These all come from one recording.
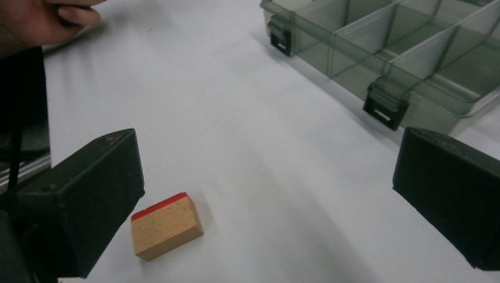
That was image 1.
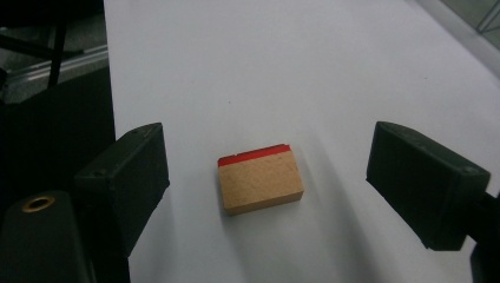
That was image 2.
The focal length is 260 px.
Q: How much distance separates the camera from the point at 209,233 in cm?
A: 11.9 cm
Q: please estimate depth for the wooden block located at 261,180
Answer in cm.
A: 11.3 cm
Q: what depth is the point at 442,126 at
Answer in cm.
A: 13.3 cm
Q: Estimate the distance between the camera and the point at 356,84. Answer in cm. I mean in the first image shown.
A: 18.7 cm
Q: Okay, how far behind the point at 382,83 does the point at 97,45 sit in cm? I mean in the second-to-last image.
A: 15.9 cm
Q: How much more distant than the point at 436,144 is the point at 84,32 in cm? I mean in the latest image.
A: 120.9 cm
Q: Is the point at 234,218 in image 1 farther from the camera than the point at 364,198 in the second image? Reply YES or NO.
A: YES
